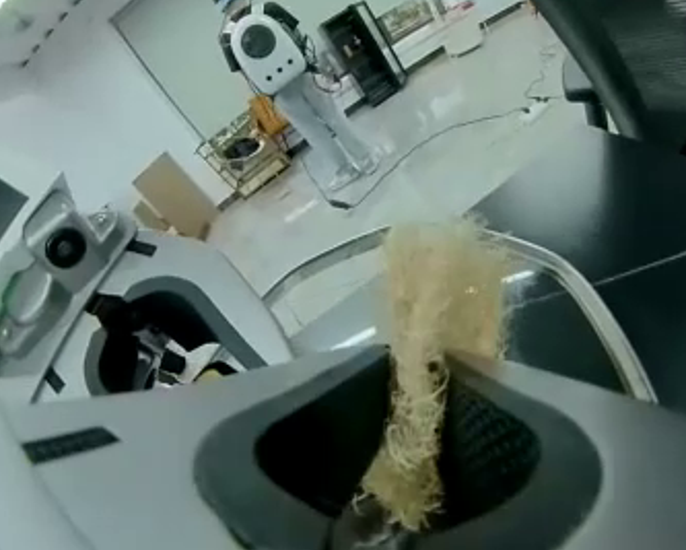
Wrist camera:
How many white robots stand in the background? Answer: There is one white robot in the background.
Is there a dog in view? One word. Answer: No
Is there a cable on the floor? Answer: Yes, a dark cable.
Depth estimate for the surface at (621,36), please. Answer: Approximately 10 centimetres
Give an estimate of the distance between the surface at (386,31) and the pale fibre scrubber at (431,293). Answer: Approximately 398 centimetres
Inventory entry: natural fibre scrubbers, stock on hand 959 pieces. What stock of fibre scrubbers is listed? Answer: The listed stock is 959 pieces.
